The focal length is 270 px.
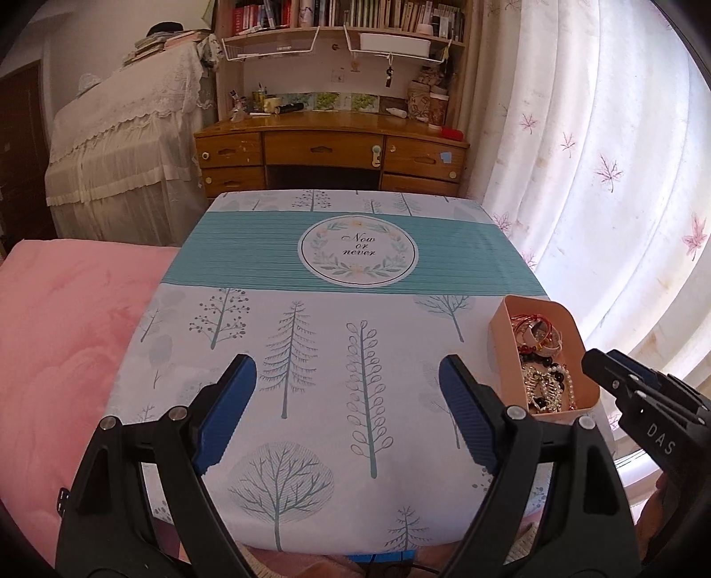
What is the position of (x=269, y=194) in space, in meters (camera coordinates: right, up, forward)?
(-0.191, 0.204, 0.618)

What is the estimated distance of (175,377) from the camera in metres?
0.268

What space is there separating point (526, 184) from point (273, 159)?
97.9cm

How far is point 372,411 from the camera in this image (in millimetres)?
262

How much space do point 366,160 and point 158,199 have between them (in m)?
1.027

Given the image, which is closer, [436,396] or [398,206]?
[436,396]

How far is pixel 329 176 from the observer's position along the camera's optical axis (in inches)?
43.95

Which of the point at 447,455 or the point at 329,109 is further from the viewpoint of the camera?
the point at 329,109

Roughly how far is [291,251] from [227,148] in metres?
0.902

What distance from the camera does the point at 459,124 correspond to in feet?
3.465

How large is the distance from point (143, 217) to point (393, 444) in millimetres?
1547

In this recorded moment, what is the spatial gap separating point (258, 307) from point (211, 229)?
25.2cm

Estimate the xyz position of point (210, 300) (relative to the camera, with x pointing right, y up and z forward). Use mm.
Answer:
(-203, -32, 364)

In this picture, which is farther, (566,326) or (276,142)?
(276,142)

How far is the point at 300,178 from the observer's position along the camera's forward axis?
113.1 cm

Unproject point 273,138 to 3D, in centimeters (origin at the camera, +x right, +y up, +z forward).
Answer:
(-31.5, 59.1, 100.5)

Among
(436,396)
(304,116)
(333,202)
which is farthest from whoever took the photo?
(304,116)

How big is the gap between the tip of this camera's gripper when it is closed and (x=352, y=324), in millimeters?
219

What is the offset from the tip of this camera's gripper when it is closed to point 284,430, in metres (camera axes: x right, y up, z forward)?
(-0.065, -0.118, 0.111)

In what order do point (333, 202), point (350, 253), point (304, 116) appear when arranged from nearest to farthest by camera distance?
point (350, 253) < point (333, 202) < point (304, 116)

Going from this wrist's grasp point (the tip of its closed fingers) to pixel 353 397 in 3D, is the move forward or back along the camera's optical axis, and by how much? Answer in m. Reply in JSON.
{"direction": "forward", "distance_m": 0.143}

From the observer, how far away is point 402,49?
0.888m

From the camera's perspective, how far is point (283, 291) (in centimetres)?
38.7

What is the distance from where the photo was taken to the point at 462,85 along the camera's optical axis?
3.170 feet

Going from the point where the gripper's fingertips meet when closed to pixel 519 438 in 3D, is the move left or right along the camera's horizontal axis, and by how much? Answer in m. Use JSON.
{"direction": "right", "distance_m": 0.049}

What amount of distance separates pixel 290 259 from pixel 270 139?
0.831m

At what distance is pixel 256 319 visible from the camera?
346 millimetres
